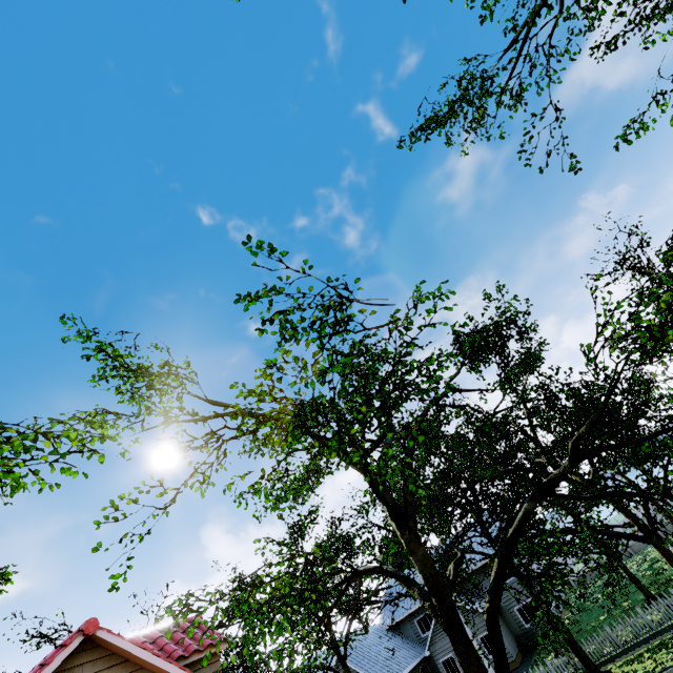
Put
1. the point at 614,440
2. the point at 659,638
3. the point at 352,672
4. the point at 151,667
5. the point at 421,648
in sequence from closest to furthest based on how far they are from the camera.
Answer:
the point at 151,667, the point at 614,440, the point at 659,638, the point at 352,672, the point at 421,648

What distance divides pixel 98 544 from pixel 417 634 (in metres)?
37.7

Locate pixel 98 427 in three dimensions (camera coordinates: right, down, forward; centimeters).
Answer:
(-750, 287, 1060)

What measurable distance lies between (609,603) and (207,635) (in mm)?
33457

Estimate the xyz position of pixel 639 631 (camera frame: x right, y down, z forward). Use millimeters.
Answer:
(16975, 16504, 18828)

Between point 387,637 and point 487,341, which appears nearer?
point 487,341

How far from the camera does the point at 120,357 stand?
838cm

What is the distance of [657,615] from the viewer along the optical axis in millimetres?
18953

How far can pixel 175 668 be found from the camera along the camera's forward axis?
8.87 meters

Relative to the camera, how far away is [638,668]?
15.9m

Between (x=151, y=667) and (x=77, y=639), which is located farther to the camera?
(x=151, y=667)

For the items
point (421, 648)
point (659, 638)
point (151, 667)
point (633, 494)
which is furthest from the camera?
point (421, 648)

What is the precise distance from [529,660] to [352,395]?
112 ft

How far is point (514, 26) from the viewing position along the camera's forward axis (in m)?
16.0

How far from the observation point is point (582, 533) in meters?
8.14

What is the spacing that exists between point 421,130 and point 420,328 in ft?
74.7

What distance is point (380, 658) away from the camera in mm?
28188

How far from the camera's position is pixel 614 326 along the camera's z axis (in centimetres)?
591

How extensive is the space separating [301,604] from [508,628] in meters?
32.5

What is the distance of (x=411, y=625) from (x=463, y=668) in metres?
35.4

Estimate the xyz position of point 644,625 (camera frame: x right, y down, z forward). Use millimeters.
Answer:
(17496, 16419, 19141)

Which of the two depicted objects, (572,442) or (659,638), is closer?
(572,442)

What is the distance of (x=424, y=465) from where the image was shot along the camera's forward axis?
76.5 ft
